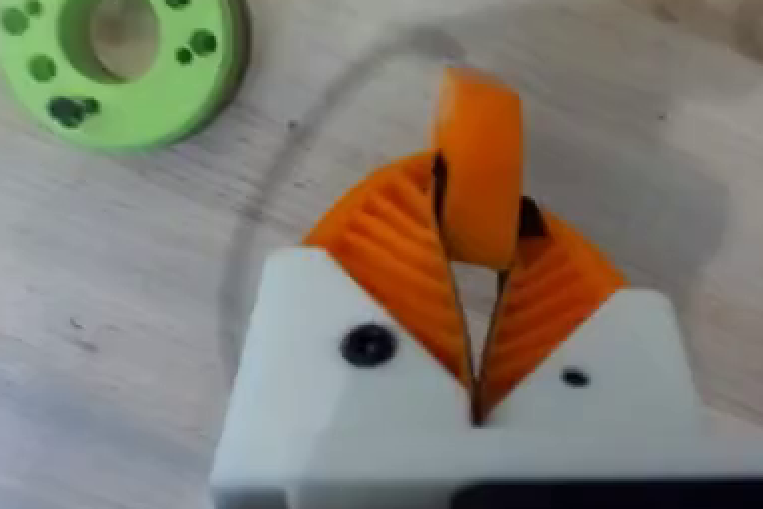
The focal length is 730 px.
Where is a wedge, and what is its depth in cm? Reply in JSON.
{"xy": [475, 157], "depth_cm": 18.9}
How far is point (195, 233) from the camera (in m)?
0.296
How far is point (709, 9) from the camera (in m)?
0.286
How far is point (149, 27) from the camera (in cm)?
28.2
